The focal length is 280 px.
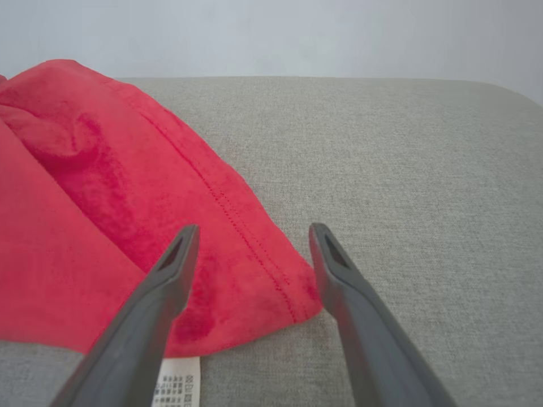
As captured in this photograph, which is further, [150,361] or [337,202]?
[337,202]

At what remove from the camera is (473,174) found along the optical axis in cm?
19.8

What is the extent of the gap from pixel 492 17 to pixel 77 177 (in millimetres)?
633

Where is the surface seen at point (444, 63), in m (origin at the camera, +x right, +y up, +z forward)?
(0.307, 0.249, 0.503)

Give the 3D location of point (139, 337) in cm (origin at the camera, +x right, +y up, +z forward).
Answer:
(-3.1, -3.2, 6.2)

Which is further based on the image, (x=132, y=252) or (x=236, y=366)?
(x=132, y=252)

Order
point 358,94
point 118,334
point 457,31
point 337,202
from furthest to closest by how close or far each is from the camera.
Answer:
point 457,31
point 358,94
point 337,202
point 118,334

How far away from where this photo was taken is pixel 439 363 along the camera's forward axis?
110mm

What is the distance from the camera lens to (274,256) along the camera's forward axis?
0.461 feet

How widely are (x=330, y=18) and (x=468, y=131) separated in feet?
1.120

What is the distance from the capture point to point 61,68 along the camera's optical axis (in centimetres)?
22.7

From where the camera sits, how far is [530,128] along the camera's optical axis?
26.3 centimetres

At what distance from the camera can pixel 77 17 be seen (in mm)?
477

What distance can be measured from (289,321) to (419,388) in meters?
0.075

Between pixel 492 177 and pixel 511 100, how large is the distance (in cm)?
20.3

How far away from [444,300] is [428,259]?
2.3 centimetres

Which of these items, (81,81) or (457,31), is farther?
(457,31)

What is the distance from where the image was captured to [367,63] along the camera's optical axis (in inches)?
20.08

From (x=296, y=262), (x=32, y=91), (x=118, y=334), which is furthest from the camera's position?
(x=32, y=91)

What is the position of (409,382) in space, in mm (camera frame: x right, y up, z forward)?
(28, -37, 53)

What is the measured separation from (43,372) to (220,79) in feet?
1.097

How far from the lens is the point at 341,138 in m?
0.228

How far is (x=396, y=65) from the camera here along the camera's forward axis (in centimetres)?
51.1
